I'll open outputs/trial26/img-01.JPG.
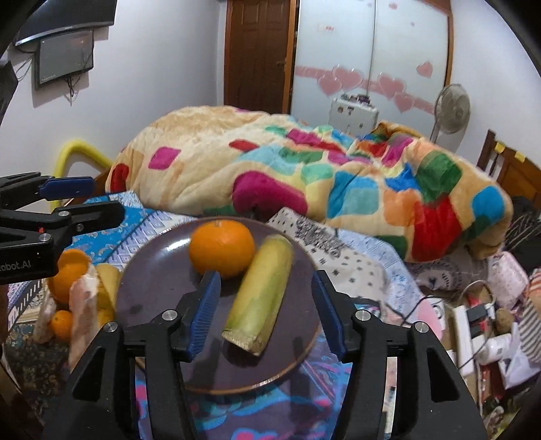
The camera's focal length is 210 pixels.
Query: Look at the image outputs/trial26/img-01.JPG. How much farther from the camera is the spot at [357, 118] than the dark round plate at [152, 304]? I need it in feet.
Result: around 3.7 feet
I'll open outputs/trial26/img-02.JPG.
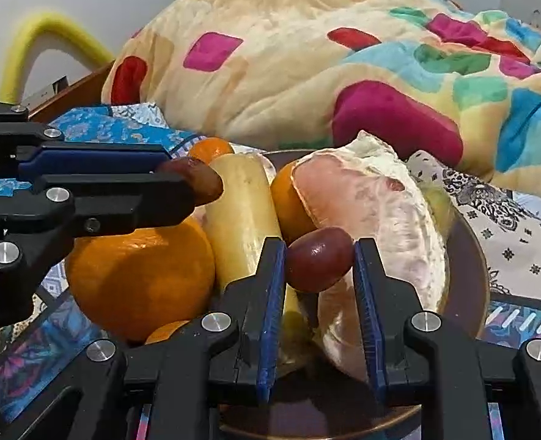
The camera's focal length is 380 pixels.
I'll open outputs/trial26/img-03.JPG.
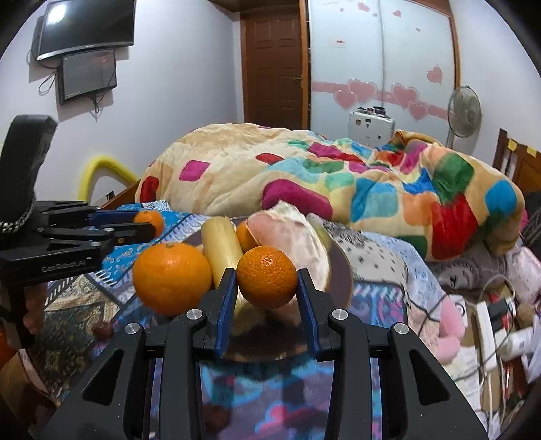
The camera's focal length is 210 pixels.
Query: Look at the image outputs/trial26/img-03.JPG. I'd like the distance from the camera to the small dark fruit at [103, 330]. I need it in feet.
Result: around 0.5 feet
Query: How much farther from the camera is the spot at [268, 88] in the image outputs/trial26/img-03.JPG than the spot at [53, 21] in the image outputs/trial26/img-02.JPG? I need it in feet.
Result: 4.0 feet
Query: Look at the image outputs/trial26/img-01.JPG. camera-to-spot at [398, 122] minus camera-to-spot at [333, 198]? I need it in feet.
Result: around 3.3 feet
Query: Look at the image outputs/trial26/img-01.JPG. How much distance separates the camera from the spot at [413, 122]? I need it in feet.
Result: around 4.6 feet
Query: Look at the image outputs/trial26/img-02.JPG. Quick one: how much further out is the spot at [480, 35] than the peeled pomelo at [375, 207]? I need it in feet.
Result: around 1.7 feet
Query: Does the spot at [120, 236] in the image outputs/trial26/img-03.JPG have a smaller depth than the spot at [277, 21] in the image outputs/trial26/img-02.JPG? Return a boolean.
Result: true
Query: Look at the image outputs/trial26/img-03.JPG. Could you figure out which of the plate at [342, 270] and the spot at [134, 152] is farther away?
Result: the spot at [134, 152]
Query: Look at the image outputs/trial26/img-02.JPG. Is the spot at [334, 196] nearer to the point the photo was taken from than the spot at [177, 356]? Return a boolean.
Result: false
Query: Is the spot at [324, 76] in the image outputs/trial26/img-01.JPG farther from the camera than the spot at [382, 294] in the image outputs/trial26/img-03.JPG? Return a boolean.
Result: true
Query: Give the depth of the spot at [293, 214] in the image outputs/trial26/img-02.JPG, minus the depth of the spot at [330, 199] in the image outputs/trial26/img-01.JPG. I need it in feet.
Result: -0.8 feet
